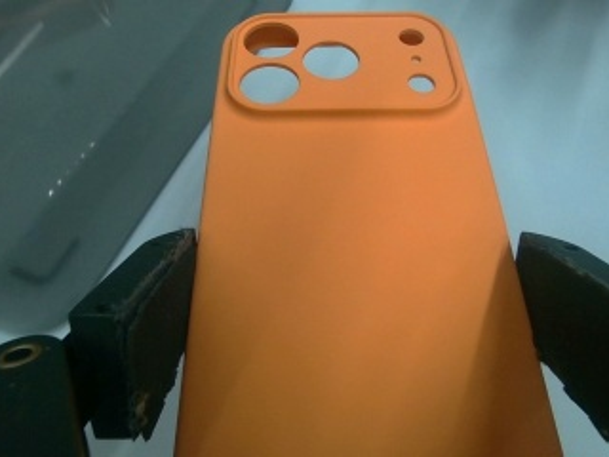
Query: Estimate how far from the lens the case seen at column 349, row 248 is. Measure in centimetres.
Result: 8.7 centimetres.
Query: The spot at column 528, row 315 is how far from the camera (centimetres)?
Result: 8.2 centimetres.
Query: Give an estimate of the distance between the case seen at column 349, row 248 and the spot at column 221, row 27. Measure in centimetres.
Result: 19.0 centimetres.
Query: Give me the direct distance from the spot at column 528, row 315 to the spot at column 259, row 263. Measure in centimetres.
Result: 5.6 centimetres.
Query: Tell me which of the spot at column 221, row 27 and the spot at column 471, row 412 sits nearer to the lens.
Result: The spot at column 471, row 412.
